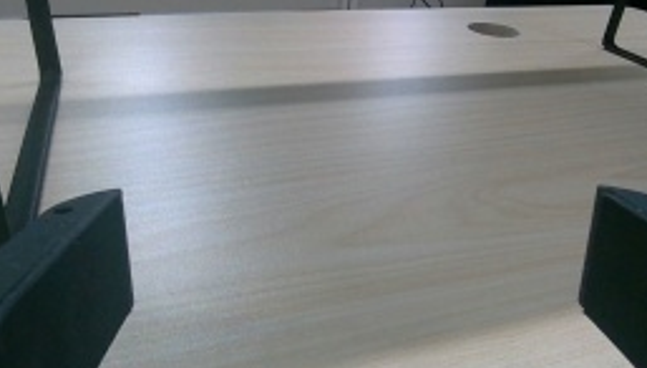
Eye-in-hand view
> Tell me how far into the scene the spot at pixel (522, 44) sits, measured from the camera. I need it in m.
0.450 m
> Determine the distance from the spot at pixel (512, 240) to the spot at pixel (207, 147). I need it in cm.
14.0 cm
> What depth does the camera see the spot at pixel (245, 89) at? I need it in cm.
32.0 cm
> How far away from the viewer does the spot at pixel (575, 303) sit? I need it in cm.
18.3 cm
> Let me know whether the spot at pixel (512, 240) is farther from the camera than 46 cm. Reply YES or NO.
NO
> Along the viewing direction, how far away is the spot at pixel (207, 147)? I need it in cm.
25.7 cm
